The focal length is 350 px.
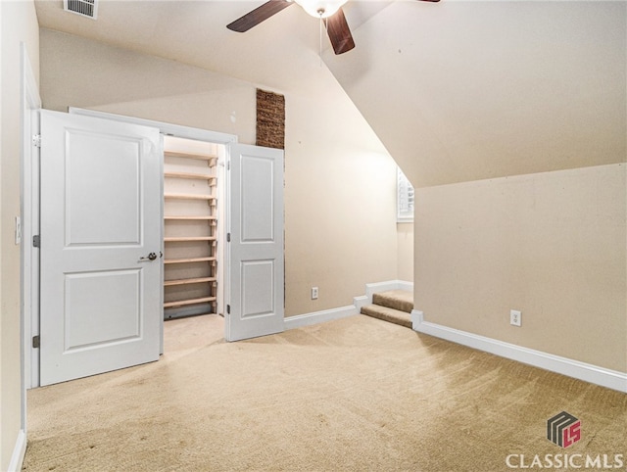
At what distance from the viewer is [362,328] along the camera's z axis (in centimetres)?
386

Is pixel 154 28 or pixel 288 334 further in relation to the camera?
pixel 288 334

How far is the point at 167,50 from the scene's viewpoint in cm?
298

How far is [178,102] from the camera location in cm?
321

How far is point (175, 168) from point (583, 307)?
4.58 m

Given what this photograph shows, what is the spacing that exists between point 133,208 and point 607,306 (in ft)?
12.1

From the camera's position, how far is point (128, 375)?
8.71ft

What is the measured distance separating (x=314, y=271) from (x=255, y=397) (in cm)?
198

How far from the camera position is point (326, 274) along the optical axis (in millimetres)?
4238

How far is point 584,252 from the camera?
102 inches

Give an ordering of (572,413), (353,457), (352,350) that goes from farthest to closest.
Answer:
(352,350) > (572,413) > (353,457)

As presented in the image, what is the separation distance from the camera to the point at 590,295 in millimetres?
2566

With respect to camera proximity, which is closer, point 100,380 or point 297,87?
point 100,380

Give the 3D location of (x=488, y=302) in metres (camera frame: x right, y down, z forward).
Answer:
(1.61, 0.61, 3.18)

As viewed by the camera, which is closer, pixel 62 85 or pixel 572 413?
pixel 572 413

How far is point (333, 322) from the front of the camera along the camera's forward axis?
411 centimetres

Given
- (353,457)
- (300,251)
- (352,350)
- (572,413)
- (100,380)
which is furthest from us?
(300,251)

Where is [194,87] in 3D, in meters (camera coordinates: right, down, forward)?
(-1.13, -1.41, 3.29)

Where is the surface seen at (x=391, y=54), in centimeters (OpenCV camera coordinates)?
(59, -137, 261)

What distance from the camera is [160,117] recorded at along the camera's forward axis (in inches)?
123

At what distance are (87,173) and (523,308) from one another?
3.69 meters

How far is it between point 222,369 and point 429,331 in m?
2.13

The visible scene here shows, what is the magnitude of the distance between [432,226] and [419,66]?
167cm
